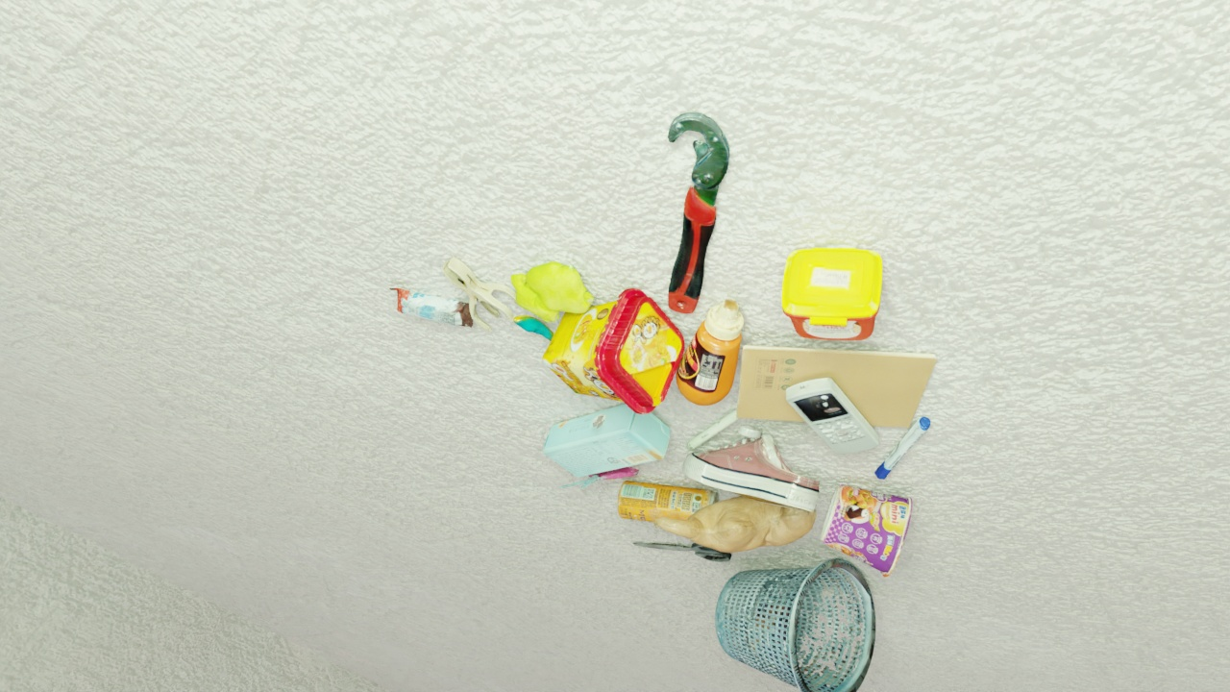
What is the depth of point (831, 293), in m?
0.82
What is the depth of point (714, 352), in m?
0.95
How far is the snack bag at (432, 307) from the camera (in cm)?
107.3
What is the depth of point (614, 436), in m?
1.19
